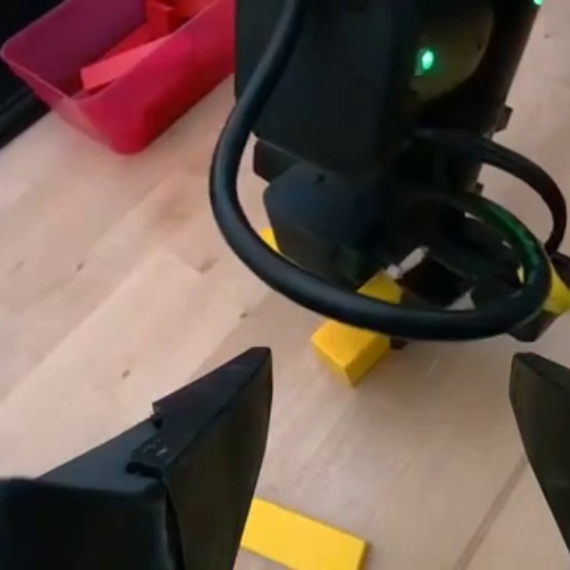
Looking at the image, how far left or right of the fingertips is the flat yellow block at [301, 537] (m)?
The lateral offset of the flat yellow block at [301, 537] from the gripper fingertips is 0.032 metres left.
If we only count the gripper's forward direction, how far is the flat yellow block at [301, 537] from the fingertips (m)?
Only counting the approach direction, the flat yellow block at [301, 537] is forward of the fingertip plane by 0.103 metres.
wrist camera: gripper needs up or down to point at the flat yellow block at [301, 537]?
To be aimed dead at the flat yellow block at [301, 537], I should move in my camera view down.
